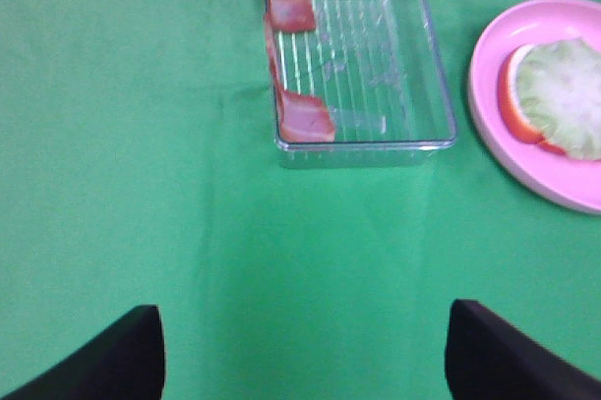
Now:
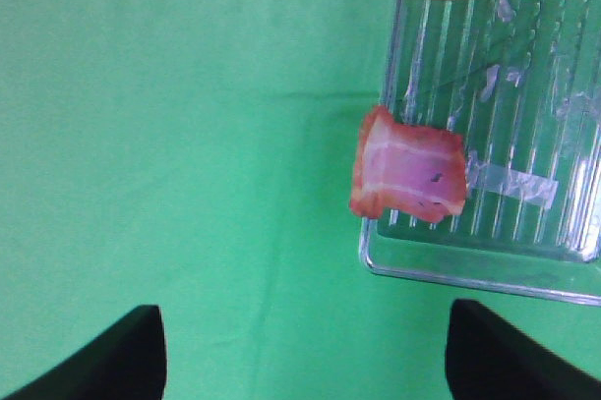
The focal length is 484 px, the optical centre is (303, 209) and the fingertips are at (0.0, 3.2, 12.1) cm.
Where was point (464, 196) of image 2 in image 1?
[333, 128]
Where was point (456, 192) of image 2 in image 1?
[328, 126]
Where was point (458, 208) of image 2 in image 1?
[332, 136]
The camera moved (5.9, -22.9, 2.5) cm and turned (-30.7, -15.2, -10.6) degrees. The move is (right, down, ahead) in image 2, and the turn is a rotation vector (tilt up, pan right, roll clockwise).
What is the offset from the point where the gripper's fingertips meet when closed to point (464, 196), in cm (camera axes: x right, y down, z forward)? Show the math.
In image 1: (333, 128)
Lens distortion: small
Without the rotation = (333, 128) rotated by (30.7, 15.2, 10.6) degrees = (551, -193)
Disparity in y = -193 - 196 = -389 px
Pixels from centre = -193 - 209 = -402 px
Depth = (focal length × move down - pixels from centre × move ahead) / disparity = (484 × (-22.9) - (-402) × 2.5) / (-389) = (-11083.6 - (-1005)) / (-389) = -10078.6 / (-389) = 25.9 cm
Right of the camera = (x - centre x) × depth / focal length = (464 - 303) × 25.9 / 484 = 8.6 cm
Down from the camera = (y - centre y) × depth / focal length = (196 - 209) × 25.9 / 484 = -0.7 cm
Offset = (right, down, depth) - fingertips = (8.6, -0.7, 25.9) - (0.0, 3.2, 12.1) = (8.6, -3.9, 13.8) cm
Between the fingers? no
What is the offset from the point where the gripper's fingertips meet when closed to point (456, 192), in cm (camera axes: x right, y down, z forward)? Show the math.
In image 1: (328, 126)
Lens distortion: small
Without the rotation = (328, 126) rotated by (30.7, 15.2, 10.6) degrees = (545, -197)
Disparity in y = -197 - 192 = -389 px
Pixels from centre = -197 - 209 = -406 px
Depth = (focal length × move down - pixels from centre × move ahead) / disparity = (484 × (-22.9) - (-406) × 2.5) / (-389) = (-11083.6 - (-1015)) / (-389) = -10068.6 / (-389) = 25.9 cm
Right of the camera = (x - centre x) × depth / focal length = (456 - 303) × 25.9 / 484 = 8.2 cm
Down from the camera = (y - centre y) × depth / focal length = (192 - 209) × 25.9 / 484 = -0.9 cm
Offset = (right, down, depth) - fingertips = (8.2, -0.9, 25.9) - (0.0, 3.2, 12.1) = (8.2, -4.1, 13.8) cm
Between the fingers? no
